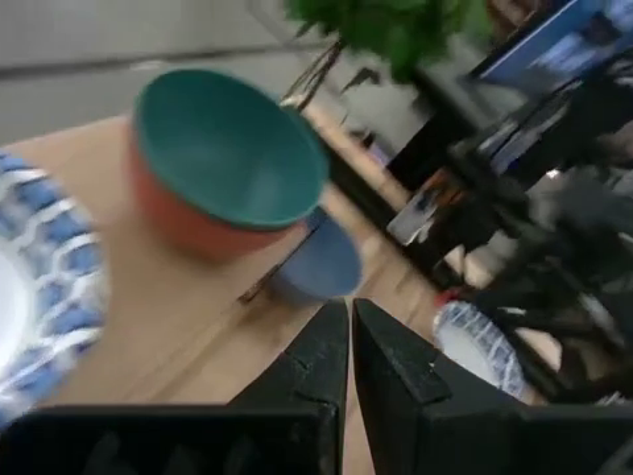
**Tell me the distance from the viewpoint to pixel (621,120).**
I'd estimate 0.528m.

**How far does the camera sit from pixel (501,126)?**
I'd say 1.117m.

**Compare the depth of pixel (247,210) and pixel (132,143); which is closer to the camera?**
The nearer one is pixel (132,143).

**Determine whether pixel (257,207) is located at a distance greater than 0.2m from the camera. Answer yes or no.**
yes

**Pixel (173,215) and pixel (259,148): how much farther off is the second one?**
It's 0.090m deeper.

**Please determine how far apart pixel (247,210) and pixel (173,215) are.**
Straight line: 0.080m.

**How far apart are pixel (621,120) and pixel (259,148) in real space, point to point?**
Close to 0.461m.

